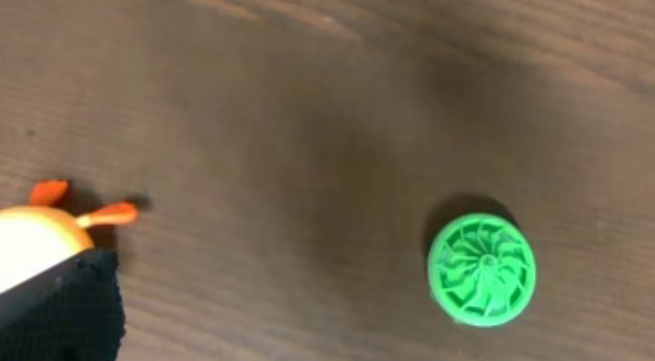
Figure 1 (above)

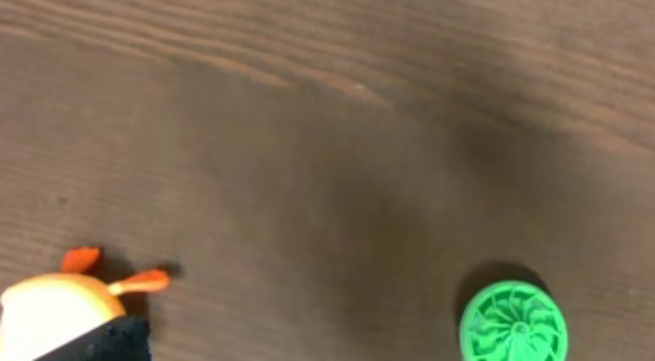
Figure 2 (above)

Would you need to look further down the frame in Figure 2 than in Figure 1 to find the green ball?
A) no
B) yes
B
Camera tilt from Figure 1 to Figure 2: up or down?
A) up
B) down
A
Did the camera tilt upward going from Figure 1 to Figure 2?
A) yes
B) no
A
